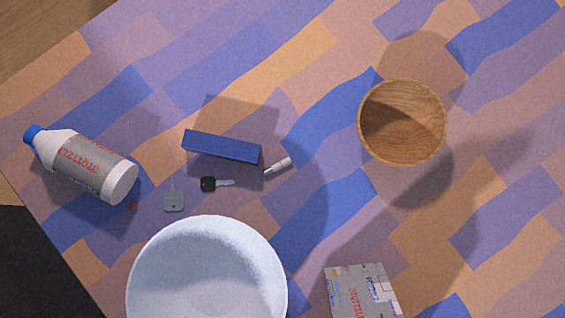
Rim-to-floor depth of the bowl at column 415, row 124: 5.2 centimetres
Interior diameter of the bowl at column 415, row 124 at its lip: 11.2 centimetres
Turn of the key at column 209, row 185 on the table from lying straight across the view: 3°
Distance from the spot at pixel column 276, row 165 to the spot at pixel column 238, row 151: 6.0 centimetres
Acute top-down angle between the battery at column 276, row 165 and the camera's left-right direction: 28°
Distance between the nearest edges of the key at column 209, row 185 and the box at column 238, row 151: 2.6 centimetres
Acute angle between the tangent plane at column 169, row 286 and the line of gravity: 49°
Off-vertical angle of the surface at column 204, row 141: 90°
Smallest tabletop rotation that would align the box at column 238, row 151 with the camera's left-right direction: 12°
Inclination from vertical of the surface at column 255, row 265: 47°
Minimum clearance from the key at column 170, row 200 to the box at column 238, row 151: 3.9 centimetres
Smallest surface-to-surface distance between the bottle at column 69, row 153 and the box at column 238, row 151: 6.4 centimetres
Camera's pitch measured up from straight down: 8°
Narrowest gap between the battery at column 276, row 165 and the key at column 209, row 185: 4.1 centimetres
